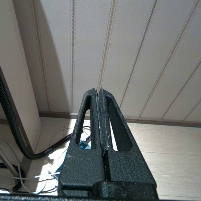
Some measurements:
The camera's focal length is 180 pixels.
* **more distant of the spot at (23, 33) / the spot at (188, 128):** the spot at (188, 128)
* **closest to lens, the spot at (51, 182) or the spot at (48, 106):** the spot at (51, 182)
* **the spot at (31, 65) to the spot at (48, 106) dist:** 28.2 cm
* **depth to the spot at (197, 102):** 98.7 cm
